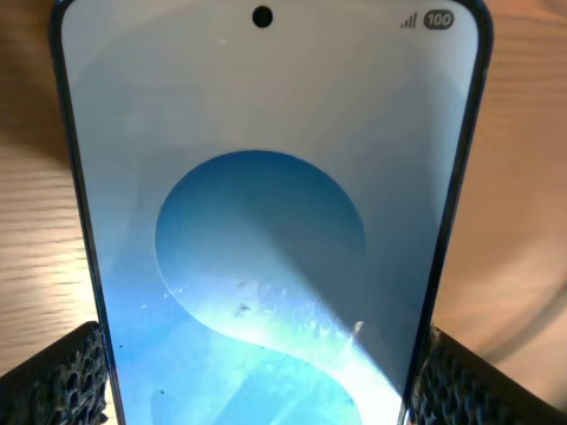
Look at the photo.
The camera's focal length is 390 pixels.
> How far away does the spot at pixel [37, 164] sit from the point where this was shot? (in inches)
That's 4.5 in.
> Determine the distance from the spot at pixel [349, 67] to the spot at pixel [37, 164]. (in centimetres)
I'd say 9.9 cm.
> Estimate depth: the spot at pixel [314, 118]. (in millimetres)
72 mm, roughly.
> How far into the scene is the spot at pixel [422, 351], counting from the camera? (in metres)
The camera is 0.091 m from the spot at pixel [422, 351].
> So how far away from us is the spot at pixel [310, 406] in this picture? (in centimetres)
Around 9.6 cm.
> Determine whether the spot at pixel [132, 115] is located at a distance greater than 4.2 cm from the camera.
Yes
